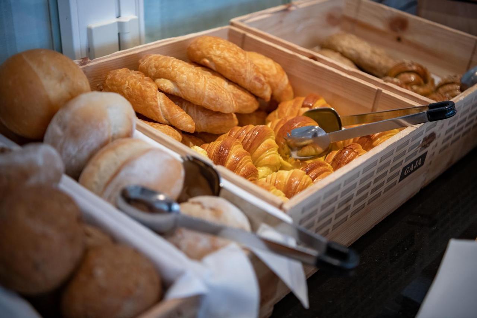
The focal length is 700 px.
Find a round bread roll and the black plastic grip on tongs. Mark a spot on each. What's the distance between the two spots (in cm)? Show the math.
Round bread roll: at (132, 169), depth ≈ 59.2 cm
Black plastic grip on tongs: at (338, 259), depth ≈ 55.3 cm
Gap across the image ≈ 18.4 cm
Depth gap = 59.2 - 55.3 = 3.9 cm
Total distance = sqrt(gap across the image^2 + depth gap^2) = sqrt(18.4^2 + 3.9^2) = 18.8 cm
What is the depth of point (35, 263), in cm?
49.7
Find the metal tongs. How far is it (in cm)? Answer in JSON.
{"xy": [173, 219], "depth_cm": 56.5}
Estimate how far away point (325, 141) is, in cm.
79.4
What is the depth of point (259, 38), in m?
0.972
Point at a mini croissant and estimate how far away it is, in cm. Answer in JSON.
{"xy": [147, 98], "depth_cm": 78.0}
